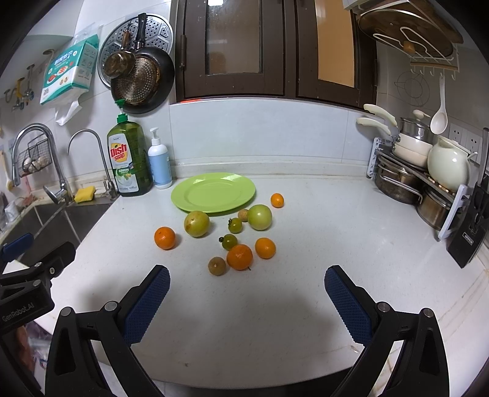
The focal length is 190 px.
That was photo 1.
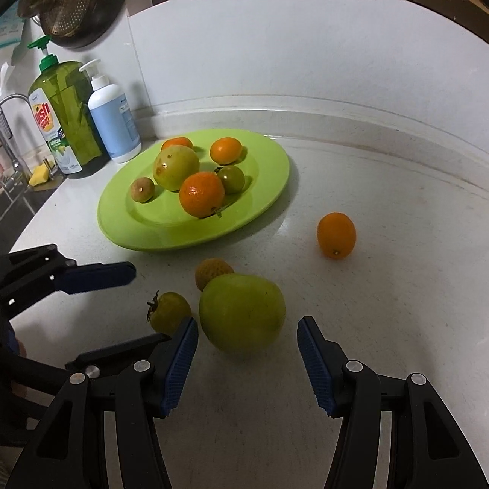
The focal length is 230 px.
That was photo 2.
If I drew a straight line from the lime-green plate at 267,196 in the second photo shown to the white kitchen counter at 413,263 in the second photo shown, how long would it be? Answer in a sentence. A straight line from the lime-green plate at 267,196 in the second photo shown to the white kitchen counter at 413,263 in the second photo shown would be 14.4 cm long.
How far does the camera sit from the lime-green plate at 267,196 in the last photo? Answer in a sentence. The camera's distance to the lime-green plate at 267,196 in the last photo comes out to 19.6 cm.
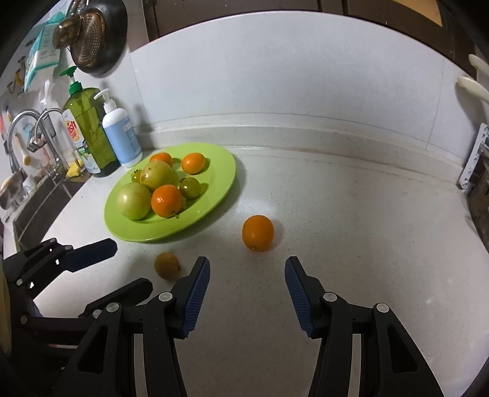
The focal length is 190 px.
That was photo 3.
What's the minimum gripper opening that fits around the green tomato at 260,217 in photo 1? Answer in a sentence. The green tomato at 260,217 in photo 1 is roughly 4.8 cm across.
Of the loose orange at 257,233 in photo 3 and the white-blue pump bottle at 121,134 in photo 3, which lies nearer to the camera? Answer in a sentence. Of the loose orange at 257,233 in photo 3 and the white-blue pump bottle at 121,134 in photo 3, the one in front from the camera's view is the loose orange.
